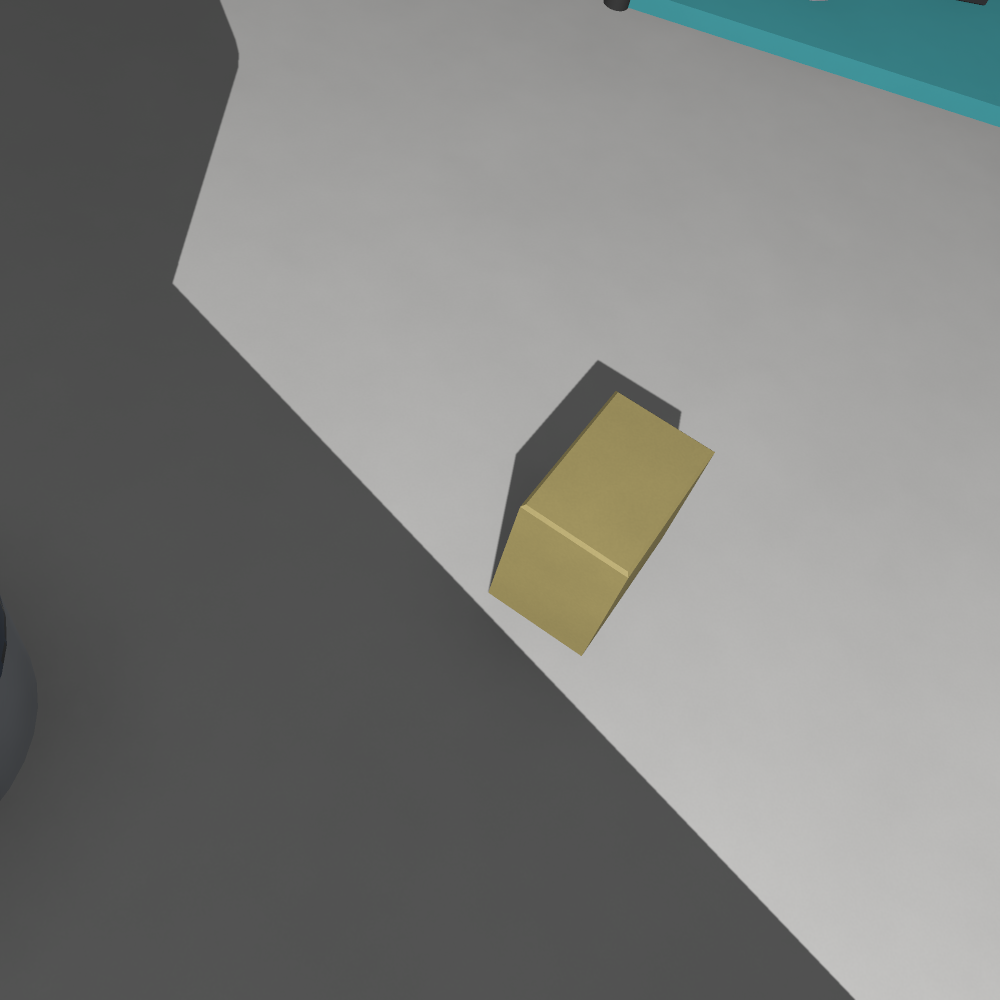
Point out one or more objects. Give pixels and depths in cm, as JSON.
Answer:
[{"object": "block", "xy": [596, 520], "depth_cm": 28.1}]

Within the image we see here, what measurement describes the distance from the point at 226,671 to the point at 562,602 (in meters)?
0.101

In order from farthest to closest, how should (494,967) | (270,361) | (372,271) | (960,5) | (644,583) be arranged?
(960,5) > (372,271) > (270,361) > (644,583) > (494,967)

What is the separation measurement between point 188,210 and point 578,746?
25.5cm

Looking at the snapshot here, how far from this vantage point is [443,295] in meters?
0.392

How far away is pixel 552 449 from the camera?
0.360 m

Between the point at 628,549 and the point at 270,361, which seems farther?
the point at 270,361

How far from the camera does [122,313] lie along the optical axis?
0.358 metres

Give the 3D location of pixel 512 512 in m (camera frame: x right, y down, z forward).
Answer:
(0.004, 0.004, 0.342)

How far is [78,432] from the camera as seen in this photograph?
1.073 feet

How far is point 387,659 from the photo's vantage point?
30.3 cm

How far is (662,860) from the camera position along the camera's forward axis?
0.285 metres

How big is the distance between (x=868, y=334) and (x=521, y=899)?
0.281 m

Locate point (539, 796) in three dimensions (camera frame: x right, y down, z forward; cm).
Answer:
(1.1, 8.6, 28.9)

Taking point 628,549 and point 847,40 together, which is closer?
point 628,549

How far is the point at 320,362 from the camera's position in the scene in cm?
36.2

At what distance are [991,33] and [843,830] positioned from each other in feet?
1.613

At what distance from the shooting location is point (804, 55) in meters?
0.534
